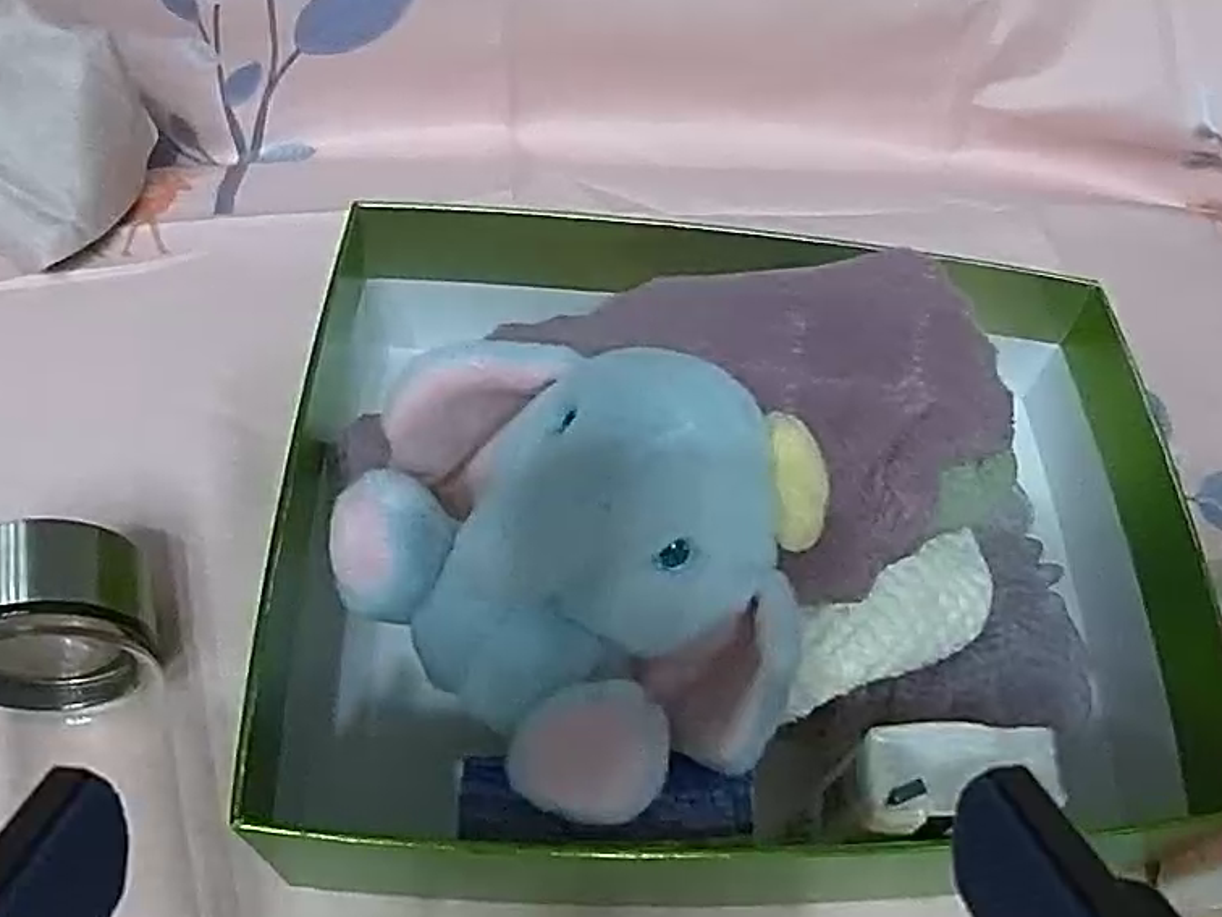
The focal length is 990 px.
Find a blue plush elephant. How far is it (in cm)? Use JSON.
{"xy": [569, 528], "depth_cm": 19.5}
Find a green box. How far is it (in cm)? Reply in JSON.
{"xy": [427, 257], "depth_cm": 32.8}
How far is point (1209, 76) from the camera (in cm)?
44.7
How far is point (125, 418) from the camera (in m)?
0.34
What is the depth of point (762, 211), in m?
0.45
